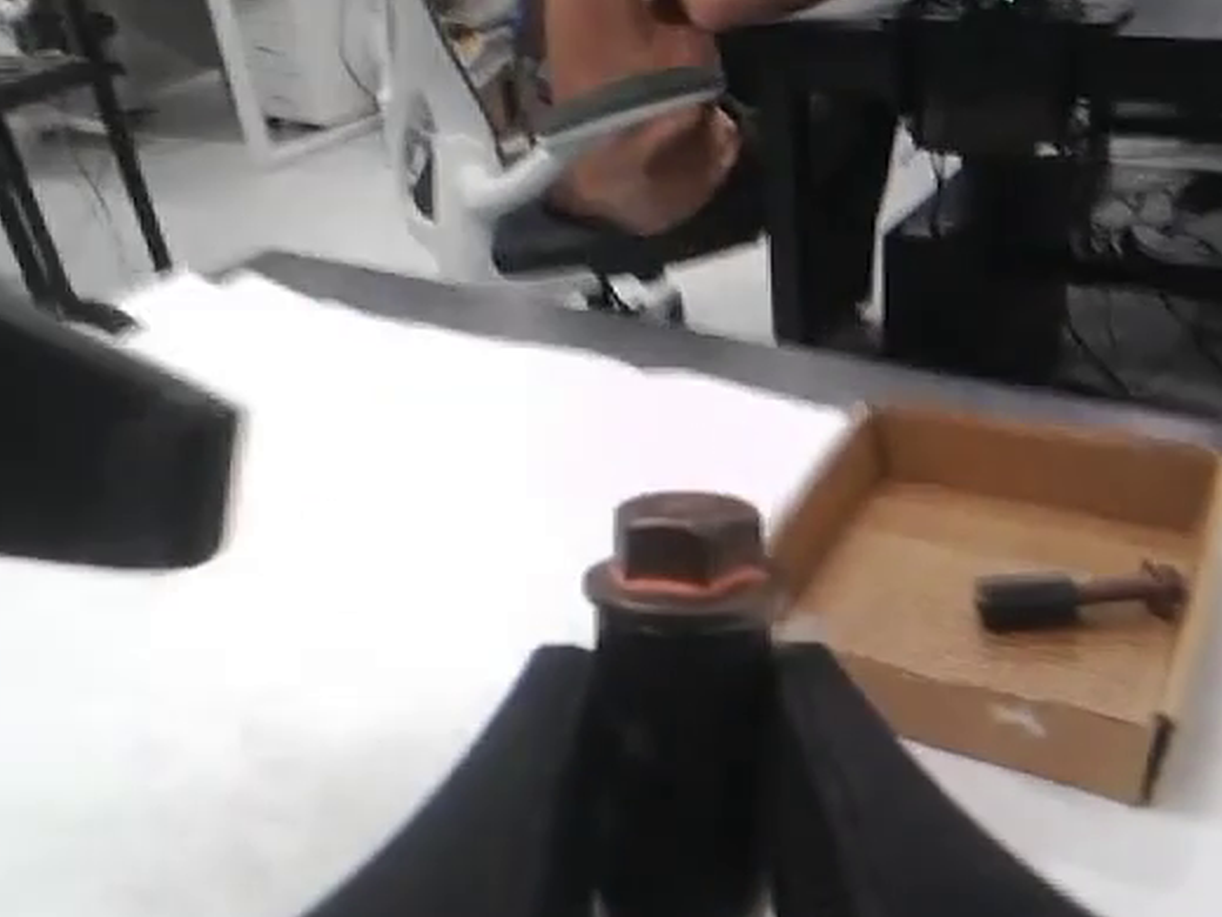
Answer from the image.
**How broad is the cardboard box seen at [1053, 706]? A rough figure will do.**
Around 16 cm

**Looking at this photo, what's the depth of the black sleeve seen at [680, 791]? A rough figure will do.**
Around 11 cm

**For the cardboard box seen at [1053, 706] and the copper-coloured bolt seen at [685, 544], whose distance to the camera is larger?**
The cardboard box

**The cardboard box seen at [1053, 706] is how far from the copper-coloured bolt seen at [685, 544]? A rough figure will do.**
Around 29 cm

